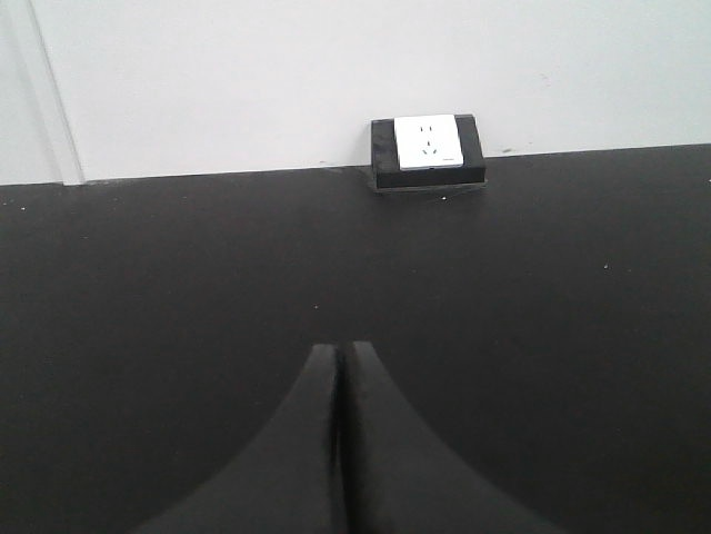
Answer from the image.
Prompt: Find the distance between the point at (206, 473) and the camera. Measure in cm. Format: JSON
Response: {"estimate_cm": 35.7}

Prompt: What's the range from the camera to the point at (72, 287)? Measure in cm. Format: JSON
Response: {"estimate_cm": 55.2}

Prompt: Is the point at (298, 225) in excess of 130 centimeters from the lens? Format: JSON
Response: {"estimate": false}

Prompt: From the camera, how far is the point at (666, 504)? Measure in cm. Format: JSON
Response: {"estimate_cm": 32.4}

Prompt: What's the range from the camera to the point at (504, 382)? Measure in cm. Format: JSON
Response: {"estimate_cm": 41.6}

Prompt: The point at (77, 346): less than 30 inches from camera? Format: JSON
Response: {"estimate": true}

